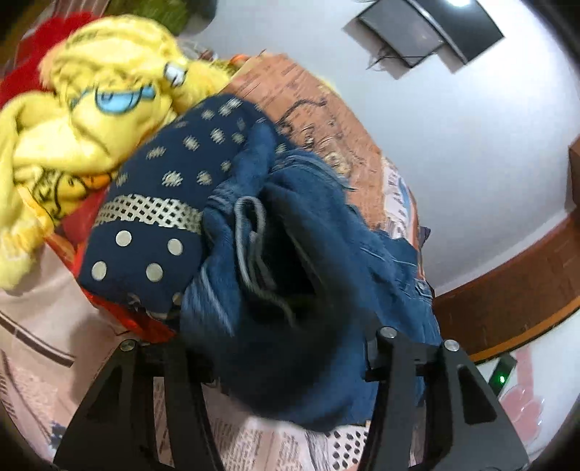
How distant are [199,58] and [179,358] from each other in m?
0.833

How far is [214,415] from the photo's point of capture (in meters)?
0.118

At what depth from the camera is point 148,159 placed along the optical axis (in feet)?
0.339

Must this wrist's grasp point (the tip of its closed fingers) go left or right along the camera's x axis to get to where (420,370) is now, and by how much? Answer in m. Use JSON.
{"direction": "right", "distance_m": 0.050}

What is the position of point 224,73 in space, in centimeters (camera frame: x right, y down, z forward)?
(-11.1, -27.1, 29.5)

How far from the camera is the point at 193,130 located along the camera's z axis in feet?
0.417

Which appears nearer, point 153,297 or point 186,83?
point 153,297

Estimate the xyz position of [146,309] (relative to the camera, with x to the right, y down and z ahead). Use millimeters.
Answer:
(-67, 36, 84)

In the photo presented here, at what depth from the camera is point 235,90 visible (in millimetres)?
285

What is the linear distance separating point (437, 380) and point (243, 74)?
0.418 meters

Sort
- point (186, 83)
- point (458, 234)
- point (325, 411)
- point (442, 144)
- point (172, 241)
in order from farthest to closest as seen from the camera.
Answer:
point (458, 234), point (442, 144), point (186, 83), point (172, 241), point (325, 411)

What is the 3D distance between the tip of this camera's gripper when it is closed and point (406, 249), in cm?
31.7

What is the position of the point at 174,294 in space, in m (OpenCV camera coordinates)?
(-0.053, 0.027, 0.088)

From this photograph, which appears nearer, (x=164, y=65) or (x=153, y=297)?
(x=153, y=297)

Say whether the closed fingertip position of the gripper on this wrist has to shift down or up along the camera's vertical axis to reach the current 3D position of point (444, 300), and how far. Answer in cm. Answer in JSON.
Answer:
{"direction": "down", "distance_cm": 64.8}

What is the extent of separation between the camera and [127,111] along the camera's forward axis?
6.09 inches

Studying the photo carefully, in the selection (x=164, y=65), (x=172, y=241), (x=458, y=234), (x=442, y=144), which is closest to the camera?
(x=172, y=241)

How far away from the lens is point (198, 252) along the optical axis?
10.3 cm

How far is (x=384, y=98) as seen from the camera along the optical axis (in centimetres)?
100.0

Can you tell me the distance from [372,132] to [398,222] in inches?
37.52

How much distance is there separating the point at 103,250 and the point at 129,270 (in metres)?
0.017

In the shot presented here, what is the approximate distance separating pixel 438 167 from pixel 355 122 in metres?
1.001

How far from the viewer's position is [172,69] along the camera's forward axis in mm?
203

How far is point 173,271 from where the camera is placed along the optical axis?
9.0cm

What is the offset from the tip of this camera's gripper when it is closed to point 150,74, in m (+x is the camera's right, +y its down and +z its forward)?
(-0.168, -0.225, 0.045)

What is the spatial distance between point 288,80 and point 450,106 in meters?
1.163

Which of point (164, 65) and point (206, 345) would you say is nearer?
point (206, 345)
